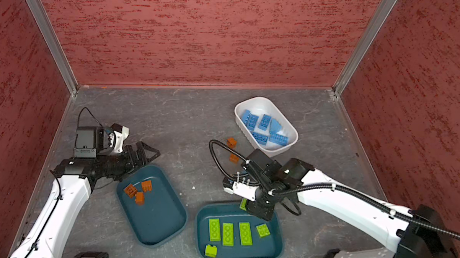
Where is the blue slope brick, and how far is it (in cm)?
(274, 126), 109.8 cm
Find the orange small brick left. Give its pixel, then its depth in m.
(131, 191), 0.904 m
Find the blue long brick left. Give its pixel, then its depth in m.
(250, 120), 1.106 m
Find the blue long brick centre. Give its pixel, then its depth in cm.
(263, 123), 109.8 cm
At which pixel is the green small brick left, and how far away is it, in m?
(210, 250), 0.783 m
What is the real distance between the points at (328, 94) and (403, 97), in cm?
35.5
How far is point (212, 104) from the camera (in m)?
1.197
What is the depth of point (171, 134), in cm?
109.0
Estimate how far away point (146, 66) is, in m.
1.191
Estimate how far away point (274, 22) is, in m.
1.029
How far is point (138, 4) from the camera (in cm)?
97.0
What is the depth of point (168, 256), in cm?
80.0
